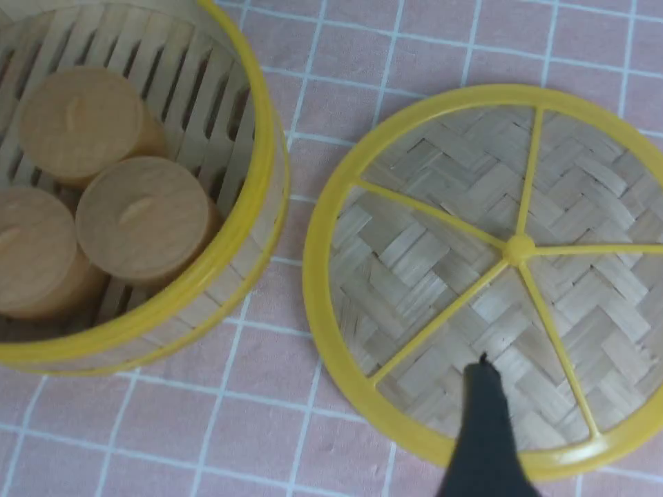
The point at (x=12, y=68) vs the point at (x=583, y=453): is the first one farther from the camera?
[a] Yes [b] No
a
Compute the depth of the point at (x=73, y=42) in camera coordinates.
[a] 15.2 in [b] 8.4 in [c] 4.6 in [d] 27.5 in
a
Give me the depth of the point at (x=102, y=151).
[a] 12.5 in [b] 25.6 in
a
How far away from the viewer does the point at (x=150, y=310) sit?
[a] 5.7 in [b] 2.8 in [c] 11.6 in [d] 1.4 in
c
Measure the straight-line distance from the point at (x=12, y=68) to the point at (x=102, y=151).
[a] 1.0 in [b] 4.6 in [c] 2.2 in
b
Does the point at (x=136, y=149) lie beyond 30 in of the camera?
[a] Yes [b] No
b
How far into the scene is the point at (x=498, y=201), counting from the camera?
[a] 8.5 in [b] 12.8 in
b
